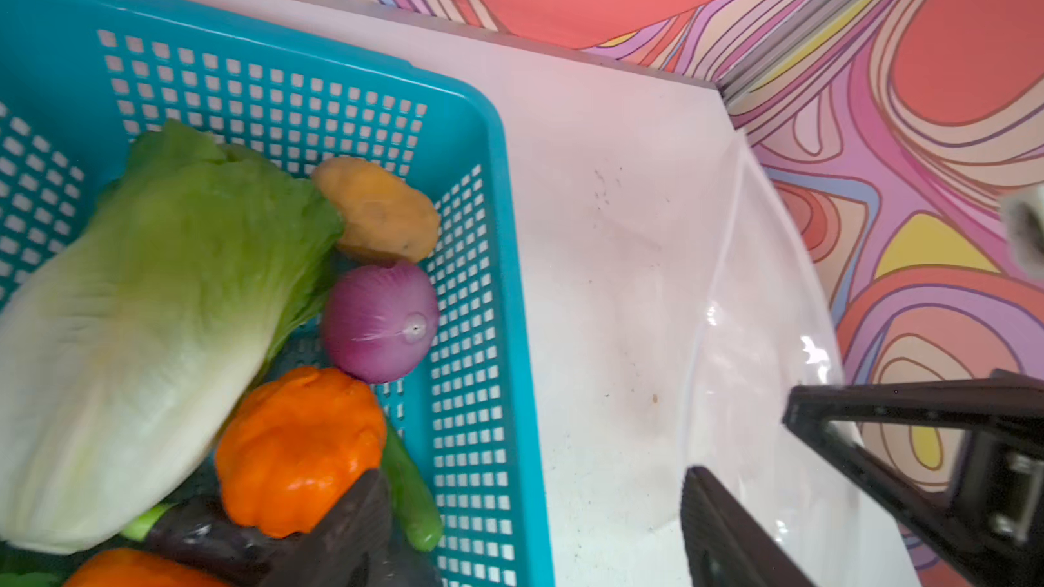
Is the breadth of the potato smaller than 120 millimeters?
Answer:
Yes
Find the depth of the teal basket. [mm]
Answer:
Approx. 293 millimeters
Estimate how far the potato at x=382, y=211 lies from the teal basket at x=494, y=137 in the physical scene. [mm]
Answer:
Approx. 88 millimeters
